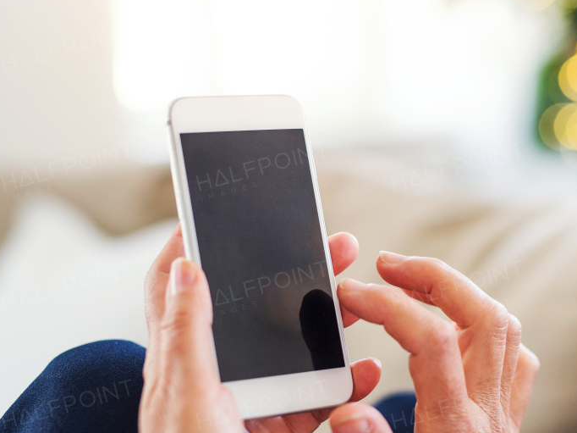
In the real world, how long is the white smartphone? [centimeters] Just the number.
13.3
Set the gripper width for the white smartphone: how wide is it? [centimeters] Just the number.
5.7
